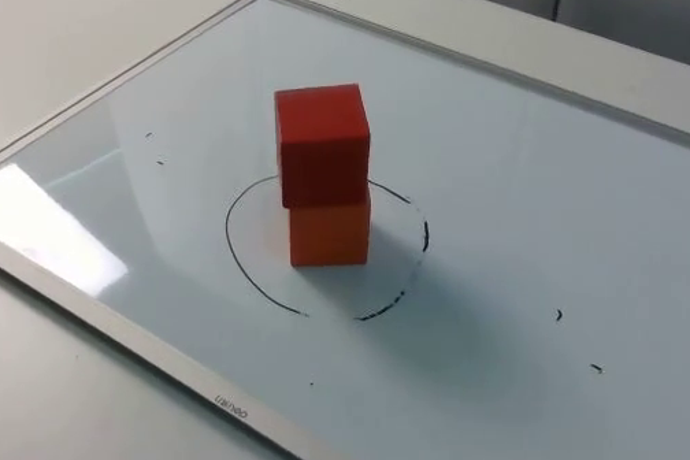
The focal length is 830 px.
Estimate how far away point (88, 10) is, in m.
0.776
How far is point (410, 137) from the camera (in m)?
0.621
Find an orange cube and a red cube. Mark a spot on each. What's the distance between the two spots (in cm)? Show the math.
Orange cube: at (327, 233), depth ≈ 50.9 cm
Red cube: at (322, 121), depth ≈ 46.5 cm
Offset in the image plane ≈ 5.7 cm
Depth offset = 50.9 − 46.5 = 4.4 cm
Straight-line distance = √(offset in the image plane² + depth offset²) = √(5.7² + 4.4²) = 7.2 cm
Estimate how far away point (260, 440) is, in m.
0.457
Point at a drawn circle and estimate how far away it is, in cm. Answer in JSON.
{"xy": [358, 292], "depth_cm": 51.7}
